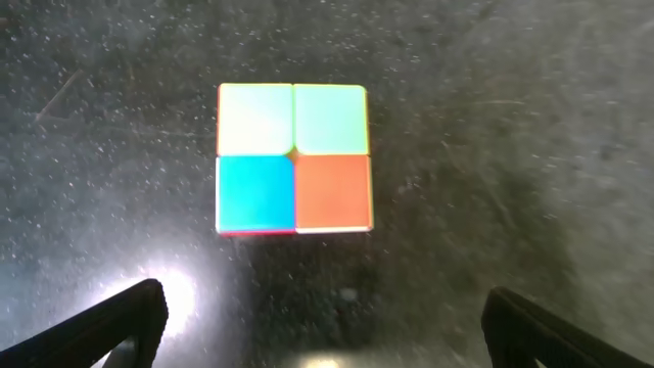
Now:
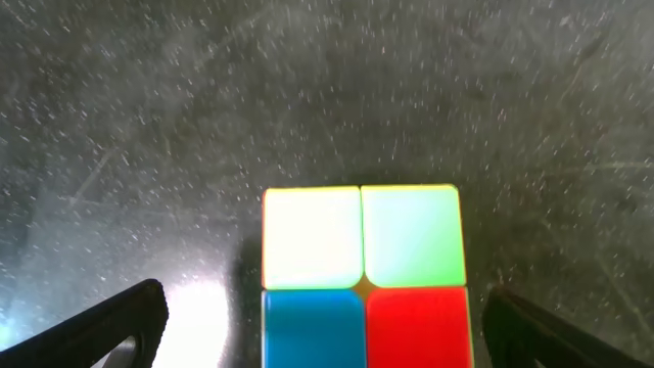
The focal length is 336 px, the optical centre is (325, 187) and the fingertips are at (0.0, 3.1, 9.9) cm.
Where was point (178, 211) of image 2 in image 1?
[141, 127]
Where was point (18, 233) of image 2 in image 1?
out of view
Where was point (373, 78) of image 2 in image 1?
[313, 23]
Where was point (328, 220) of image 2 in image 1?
[268, 106]
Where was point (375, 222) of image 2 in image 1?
[303, 109]
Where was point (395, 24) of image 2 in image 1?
out of view
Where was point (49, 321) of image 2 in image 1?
[18, 221]
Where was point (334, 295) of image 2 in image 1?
[271, 159]
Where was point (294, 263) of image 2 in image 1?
[242, 136]
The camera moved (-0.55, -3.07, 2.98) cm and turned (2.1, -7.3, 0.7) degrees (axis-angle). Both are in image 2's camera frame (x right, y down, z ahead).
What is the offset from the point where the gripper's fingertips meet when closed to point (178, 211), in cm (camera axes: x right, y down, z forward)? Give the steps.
Same point in image 1: (141, 127)
Lens distortion: small
With the camera's turn undone = (141, 127) rotated by (-2.1, 7.3, -0.7) degrees = (194, 145)
Parallax in y = 145 - 211 = -66 px
Pixels from centre = 145 - 187 = -42 px
Depth = (focal length * move down - pixels from centre * move ahead) / parallax = (336 * (-3.07) - (-42) * 2.98) / (-66) = (-1031.52 - (-125.16)) / (-66) = -906.36 / (-66) = 13.7 cm
Right of the camera = (x - centre x) * depth / focal length = (178 - 325) * 13.7 / 336 = -6.0 cm
Down from the camera = (y - centre y) * depth / focal length = (211 - 187) * 13.7 / 336 = 1.0 cm
Offset = (right, down, depth) - fingertips = (-6.0, 1.0, 13.7) - (0.0, 3.1, 9.9) = (-6.0, -2.1, 3.8) cm
Between the fingers? no
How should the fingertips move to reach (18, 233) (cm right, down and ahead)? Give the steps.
Same point in image 1: out of view, so can't triangulate
Depth by eye ≈ 13.7 cm
Right of the camera = (x - centre x) * depth / focal length = (18 - 325) * 13.7 / 336 = -12.5 cm
Down from the camera = (y - centre y) * depth / focal length = (233 - 187) * 13.7 / 336 = 1.9 cm
Offset = (right, down, depth) - fingertips = (-12.5, 1.9, 13.7) - (0.0, 3.1, 9.9) = (-12.5, -1.2, 3.8) cm
Between the fingers? no
